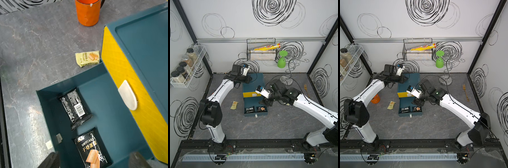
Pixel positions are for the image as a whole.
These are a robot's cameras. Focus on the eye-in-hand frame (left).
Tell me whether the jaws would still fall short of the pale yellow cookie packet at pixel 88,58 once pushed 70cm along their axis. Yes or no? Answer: no
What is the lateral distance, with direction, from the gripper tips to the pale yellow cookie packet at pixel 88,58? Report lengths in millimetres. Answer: left: 24mm
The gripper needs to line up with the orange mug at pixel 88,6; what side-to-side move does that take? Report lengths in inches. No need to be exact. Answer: left: 1in
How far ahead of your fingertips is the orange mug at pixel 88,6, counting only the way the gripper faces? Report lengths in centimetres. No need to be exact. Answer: 38cm
